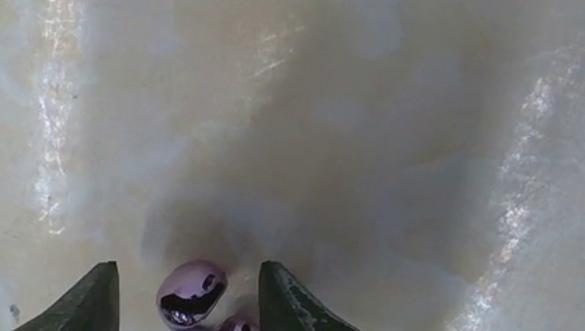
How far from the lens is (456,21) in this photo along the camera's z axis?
4.99 inches

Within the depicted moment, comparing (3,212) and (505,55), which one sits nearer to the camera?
(505,55)

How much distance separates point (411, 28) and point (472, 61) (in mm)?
14

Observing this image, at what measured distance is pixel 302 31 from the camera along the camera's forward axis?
0.13 m

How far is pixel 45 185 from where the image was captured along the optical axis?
0.16 metres

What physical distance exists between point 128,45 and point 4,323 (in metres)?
0.10

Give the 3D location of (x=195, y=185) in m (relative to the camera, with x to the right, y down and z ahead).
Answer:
(-0.024, 0.005, 0.149)

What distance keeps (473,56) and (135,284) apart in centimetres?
10.1

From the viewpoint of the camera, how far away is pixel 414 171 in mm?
137

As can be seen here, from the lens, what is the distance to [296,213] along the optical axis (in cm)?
14.6

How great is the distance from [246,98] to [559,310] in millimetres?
83

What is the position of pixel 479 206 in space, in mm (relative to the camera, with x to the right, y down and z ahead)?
(39, 9, 136)

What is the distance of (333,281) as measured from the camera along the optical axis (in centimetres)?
14.9

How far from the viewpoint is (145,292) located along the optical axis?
0.16m

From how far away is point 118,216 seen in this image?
0.513 feet

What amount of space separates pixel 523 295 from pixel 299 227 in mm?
51

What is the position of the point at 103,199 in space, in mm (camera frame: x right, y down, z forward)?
(-50, 9, 156)

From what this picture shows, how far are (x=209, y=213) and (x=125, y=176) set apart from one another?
0.95 inches

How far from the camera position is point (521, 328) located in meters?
0.14

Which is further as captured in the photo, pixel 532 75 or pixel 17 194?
pixel 17 194

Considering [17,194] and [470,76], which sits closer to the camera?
[470,76]
